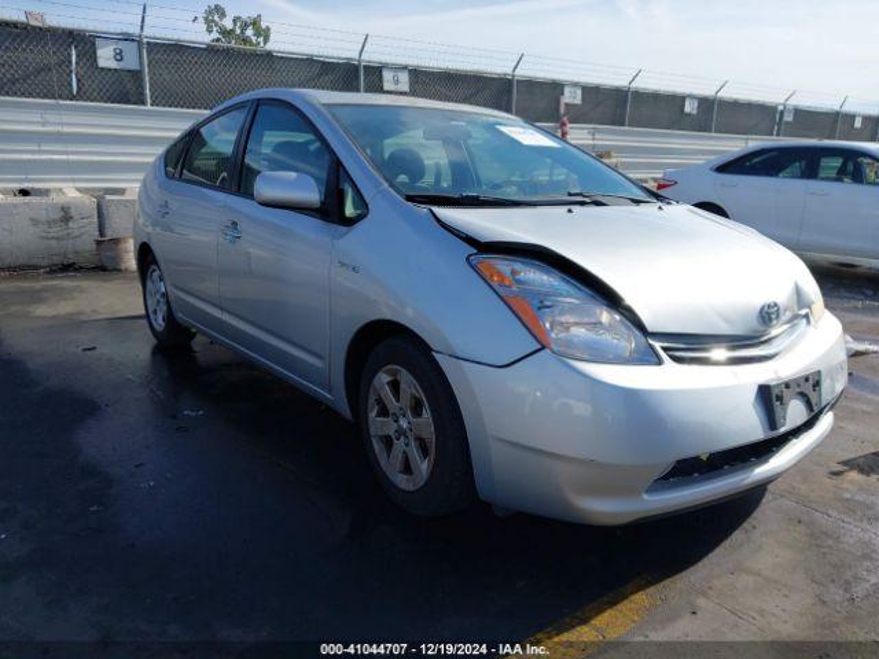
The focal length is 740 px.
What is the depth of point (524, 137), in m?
3.967
